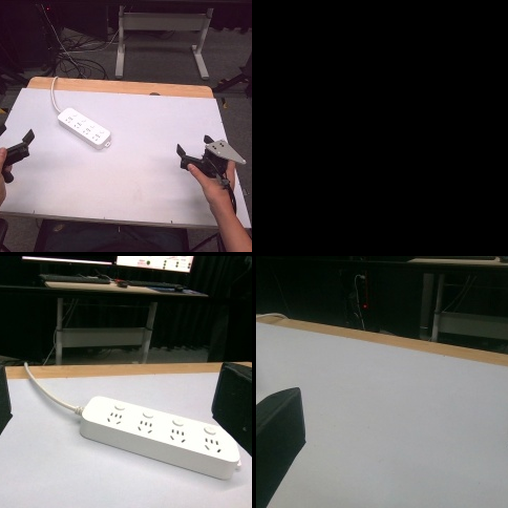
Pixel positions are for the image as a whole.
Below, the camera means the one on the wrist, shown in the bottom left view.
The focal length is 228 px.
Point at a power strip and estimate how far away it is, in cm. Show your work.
Position in the image: (158, 435)
Edges: (53, 400), (239, 460)
Apparent size = sqrt((239 - 53)^2 + (460 - 400)^2) = 195 px
Actual size ≈ 26.1 cm
Depth = focal length * actual size / apparent size = 228 * 26.1 / 195 = 30.5 cm
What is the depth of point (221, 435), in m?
0.30
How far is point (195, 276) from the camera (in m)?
2.37
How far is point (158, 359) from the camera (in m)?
2.46
